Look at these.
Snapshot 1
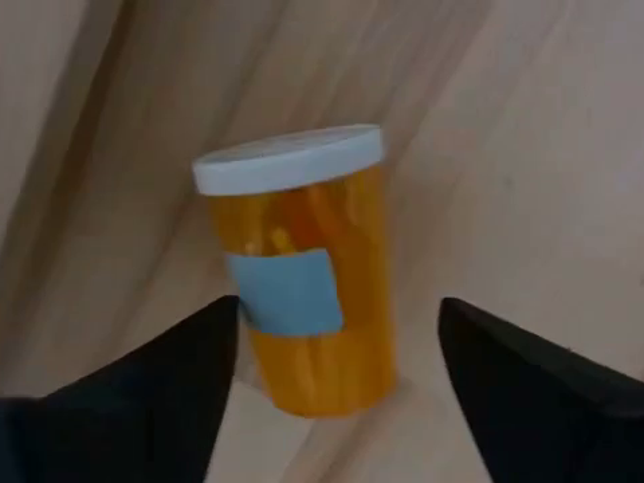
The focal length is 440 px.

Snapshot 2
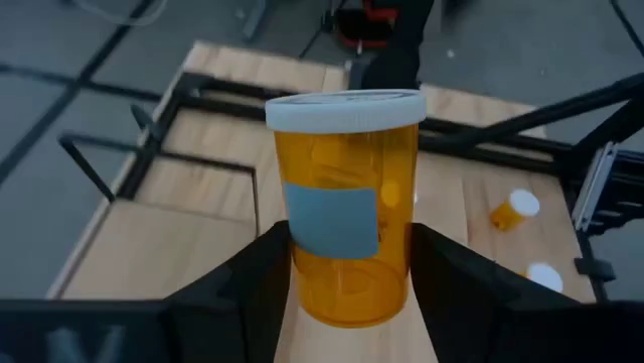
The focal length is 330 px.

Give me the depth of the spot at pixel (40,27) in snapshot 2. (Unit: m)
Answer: Approximately 1.872m
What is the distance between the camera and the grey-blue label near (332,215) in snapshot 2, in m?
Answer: Approximately 0.087m
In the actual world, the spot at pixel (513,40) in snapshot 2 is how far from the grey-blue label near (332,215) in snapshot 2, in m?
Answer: Approximately 2.879m
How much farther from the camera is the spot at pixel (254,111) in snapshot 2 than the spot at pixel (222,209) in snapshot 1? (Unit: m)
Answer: 0.502m
